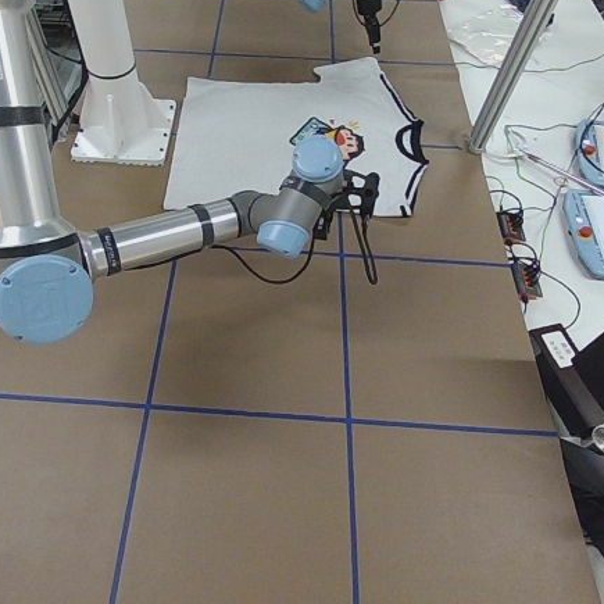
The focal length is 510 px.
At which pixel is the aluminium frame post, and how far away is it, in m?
(526, 40), 1.158 m
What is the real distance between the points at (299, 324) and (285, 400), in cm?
17.6
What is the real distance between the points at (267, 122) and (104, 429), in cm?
96.0
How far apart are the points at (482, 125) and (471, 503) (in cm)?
94.4
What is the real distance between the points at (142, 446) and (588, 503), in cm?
87.3
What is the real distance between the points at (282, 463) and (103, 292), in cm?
54.5
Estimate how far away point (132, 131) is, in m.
1.43
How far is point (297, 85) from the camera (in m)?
1.61
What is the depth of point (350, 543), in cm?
88.5
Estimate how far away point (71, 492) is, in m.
0.93
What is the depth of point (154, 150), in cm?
141.5
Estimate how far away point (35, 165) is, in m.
0.61
